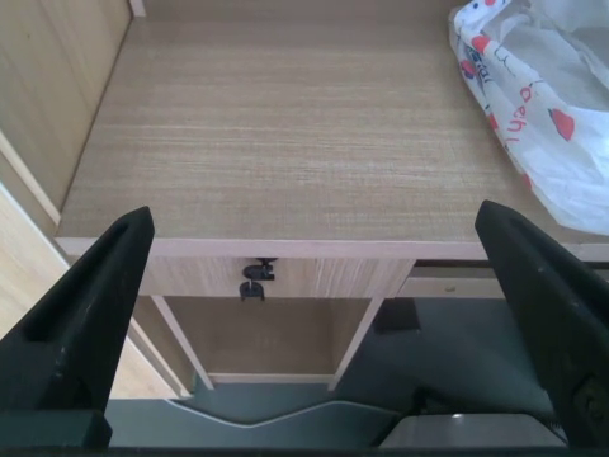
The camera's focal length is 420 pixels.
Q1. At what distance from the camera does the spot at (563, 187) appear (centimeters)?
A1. Roughly 33.6 centimeters.

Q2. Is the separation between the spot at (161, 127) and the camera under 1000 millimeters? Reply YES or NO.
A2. YES.

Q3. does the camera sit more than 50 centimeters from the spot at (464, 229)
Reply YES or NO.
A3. NO.

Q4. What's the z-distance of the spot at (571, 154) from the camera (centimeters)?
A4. Roughly 32.2 centimeters.

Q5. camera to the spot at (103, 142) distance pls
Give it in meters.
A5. Roughly 0.379 meters.

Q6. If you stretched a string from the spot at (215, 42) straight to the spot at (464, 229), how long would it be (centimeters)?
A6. Roughly 34.1 centimeters.

